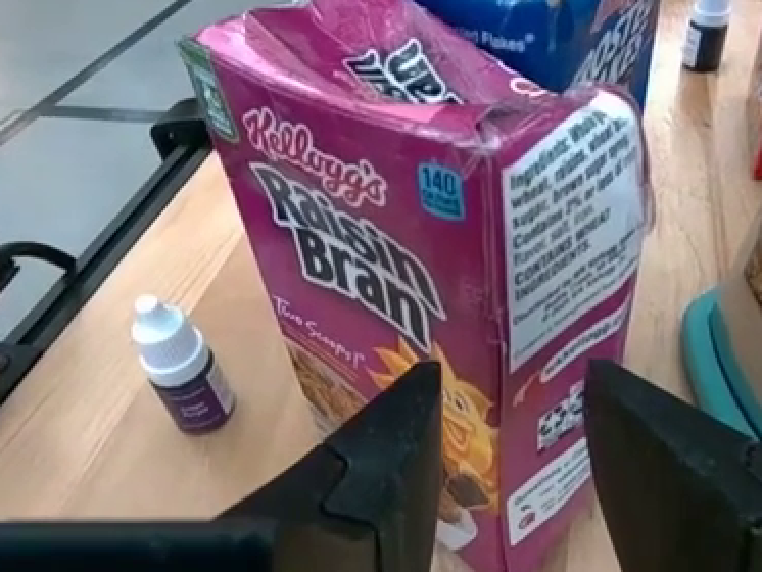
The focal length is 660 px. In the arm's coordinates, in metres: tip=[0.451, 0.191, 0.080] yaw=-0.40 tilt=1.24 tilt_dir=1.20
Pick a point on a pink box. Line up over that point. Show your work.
Pink box: at (444, 270)
Going straight down, the gripper lands at: (509, 384)
Error right in the picture ≈ -0.009 m
Error up in the picture ≈ 0.005 m
Picture right, in the arm's axes = (cos(yaw), sin(yaw)) = (cos(-0.40), sin(-0.40)) = (0.921, -0.389)
Picture up, in the arm's axes = (-sin(yaw), cos(yaw)) = (0.389, 0.921)
Move = error right × picture right + error up × picture up = -0.009 × (0.921, -0.389) + 0.005 × (0.389, 0.921) = (-0.006, 0.008) m
New position = tip + move = (0.451, 0.191) + (-0.006, 0.008) = (0.445, 0.199) m
Length of the move = √((-0.006)² + 0.008²) = 0.010 m
Already lined up (within 0.02 m)? 0.010 < 0.02, so yes
